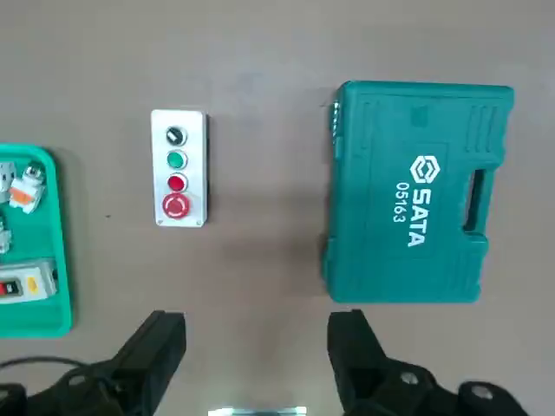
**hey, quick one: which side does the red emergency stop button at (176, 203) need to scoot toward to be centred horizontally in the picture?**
Right

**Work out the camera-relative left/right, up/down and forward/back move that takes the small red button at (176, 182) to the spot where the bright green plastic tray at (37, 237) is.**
0.264 m left, 0.087 m down, 0.087 m forward

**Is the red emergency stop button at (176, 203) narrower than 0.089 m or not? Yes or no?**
Yes

